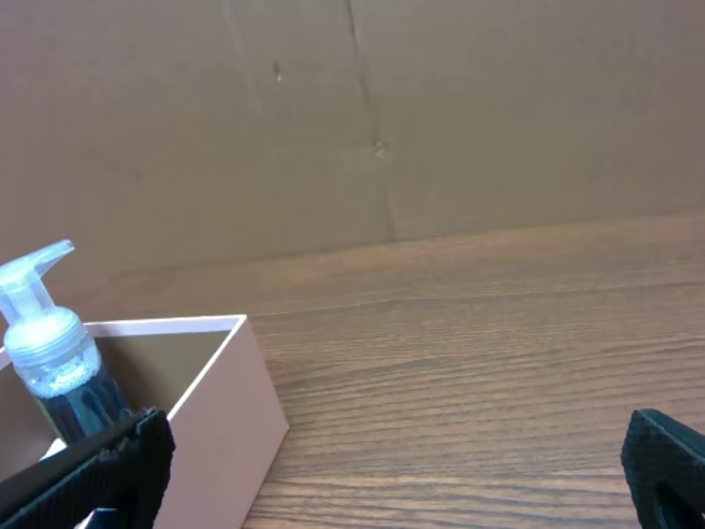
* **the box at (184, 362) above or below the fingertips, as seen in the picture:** above
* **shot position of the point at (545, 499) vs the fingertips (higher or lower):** lower
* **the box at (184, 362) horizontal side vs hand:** left
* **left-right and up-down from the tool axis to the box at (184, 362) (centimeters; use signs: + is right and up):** -15.3, -14.0
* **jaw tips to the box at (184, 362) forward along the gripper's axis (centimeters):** 21.4
